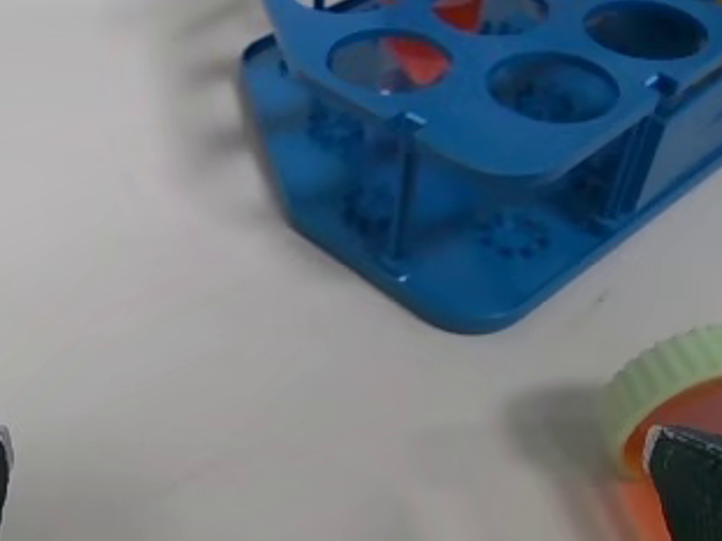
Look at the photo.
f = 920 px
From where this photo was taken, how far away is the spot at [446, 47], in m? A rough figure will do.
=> around 0.22 meters
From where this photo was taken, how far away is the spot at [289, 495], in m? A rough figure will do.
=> around 0.17 meters
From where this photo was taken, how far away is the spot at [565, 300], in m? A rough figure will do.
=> around 0.22 meters
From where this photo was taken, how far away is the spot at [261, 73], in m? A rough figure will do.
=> around 0.28 meters
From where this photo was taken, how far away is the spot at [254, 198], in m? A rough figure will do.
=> around 0.24 meters
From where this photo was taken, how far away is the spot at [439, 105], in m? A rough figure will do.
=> around 0.20 meters
